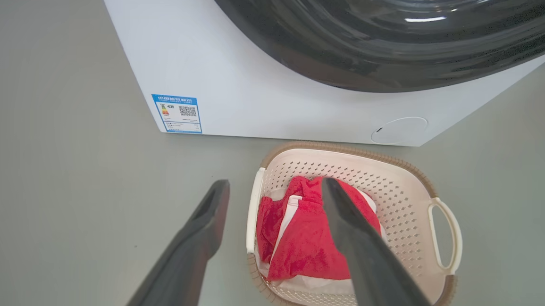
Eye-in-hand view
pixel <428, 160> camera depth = 66.0 cm
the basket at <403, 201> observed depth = 45.2 cm
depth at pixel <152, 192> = 44.7 cm
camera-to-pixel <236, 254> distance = 42.2 cm
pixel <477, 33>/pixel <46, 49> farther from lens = pixel <46, 49>
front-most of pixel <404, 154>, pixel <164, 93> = pixel <164, 93>
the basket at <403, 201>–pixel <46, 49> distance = 90.0 cm
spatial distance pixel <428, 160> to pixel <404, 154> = 9.6 cm
